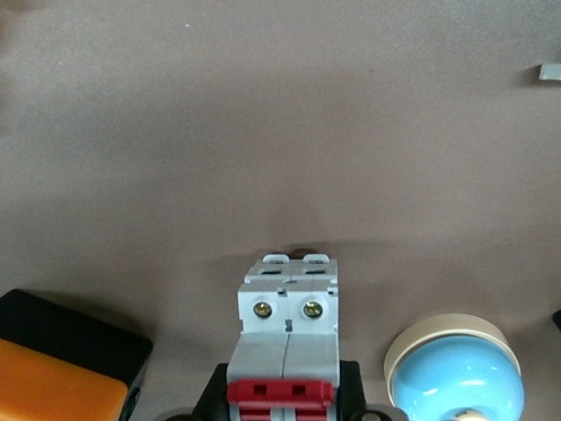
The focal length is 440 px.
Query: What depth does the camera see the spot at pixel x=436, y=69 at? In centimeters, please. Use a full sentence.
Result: Seen from the camera, the spot at pixel x=436, y=69 lies at a depth of 16.7 cm.
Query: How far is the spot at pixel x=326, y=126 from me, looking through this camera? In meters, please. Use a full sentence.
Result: Measured from the camera, the spot at pixel x=326, y=126 is 0.180 m away.
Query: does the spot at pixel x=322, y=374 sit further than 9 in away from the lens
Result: no
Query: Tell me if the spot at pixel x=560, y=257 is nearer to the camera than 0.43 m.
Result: yes
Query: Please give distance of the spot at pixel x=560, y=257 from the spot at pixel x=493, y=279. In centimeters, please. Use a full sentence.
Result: The direct distance between the spot at pixel x=560, y=257 and the spot at pixel x=493, y=279 works out to 3.0 cm.
